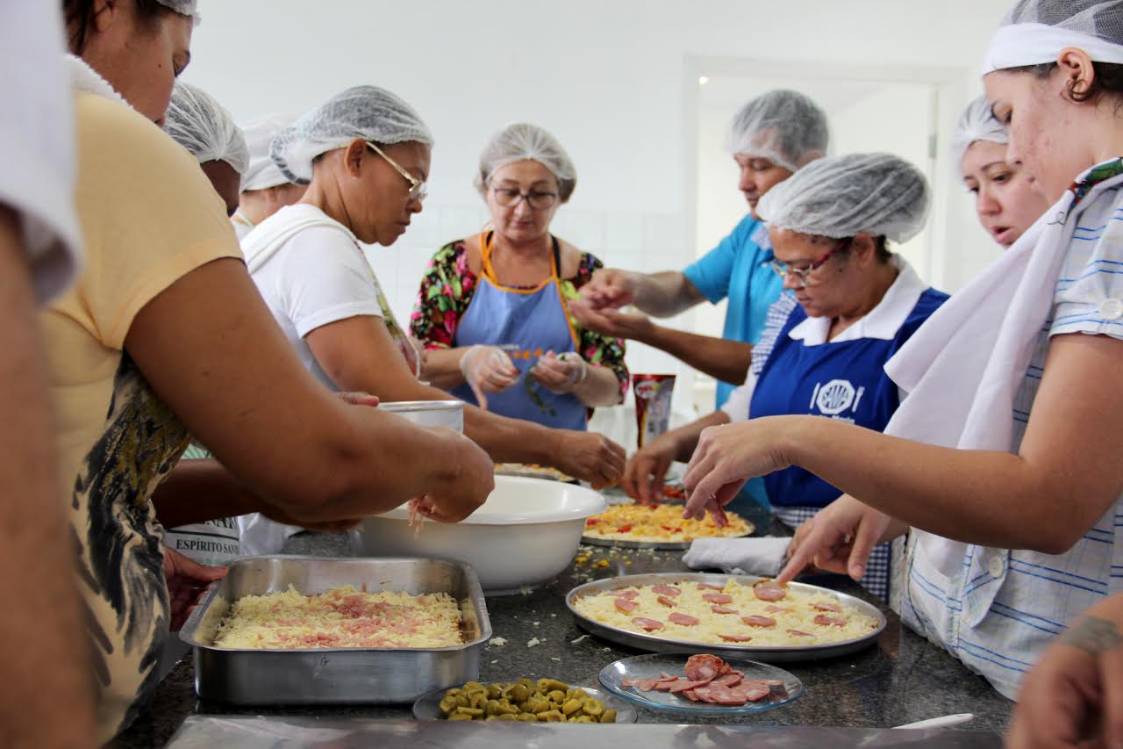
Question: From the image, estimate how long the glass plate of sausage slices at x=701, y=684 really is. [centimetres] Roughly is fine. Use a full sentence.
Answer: Measured end to end, the glass plate of sausage slices at x=701, y=684 is approximately 21 centimeters.

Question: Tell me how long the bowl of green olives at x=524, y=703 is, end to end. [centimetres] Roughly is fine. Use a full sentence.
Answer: The overall length of the bowl of green olives at x=524, y=703 works out to 21 centimeters.

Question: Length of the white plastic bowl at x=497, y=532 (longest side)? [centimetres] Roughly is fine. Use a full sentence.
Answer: The estimate for the length of the white plastic bowl at x=497, y=532 is 31 centimeters.

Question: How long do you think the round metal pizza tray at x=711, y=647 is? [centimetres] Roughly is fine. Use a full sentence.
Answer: Measured along its longest side, the round metal pizza tray at x=711, y=647 is about 35 centimeters.

